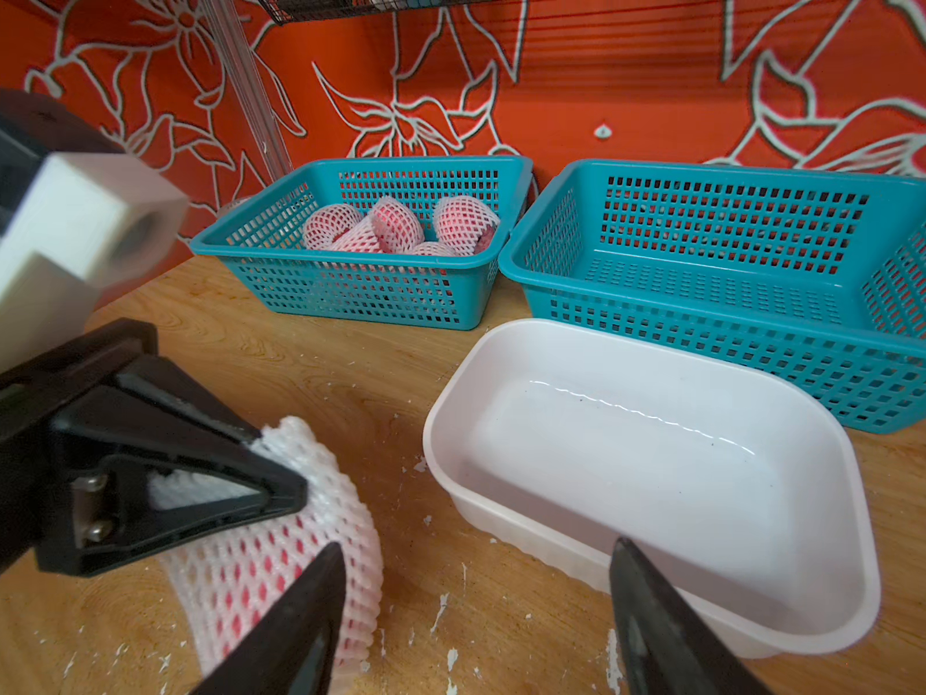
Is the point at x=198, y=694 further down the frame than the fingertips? Yes.
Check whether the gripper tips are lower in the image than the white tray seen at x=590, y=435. Yes.
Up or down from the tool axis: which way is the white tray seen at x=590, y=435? For pointing at the white tray seen at x=590, y=435, the required vertical shift in the gripper's frame is down.
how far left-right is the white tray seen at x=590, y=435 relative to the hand To be in line with the white tray seen at x=590, y=435, the fingertips should slide 89 mm right.
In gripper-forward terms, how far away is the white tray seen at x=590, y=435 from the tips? In the gripper's forward direction, the gap from the tips to the white tray seen at x=590, y=435 measures 193 mm.
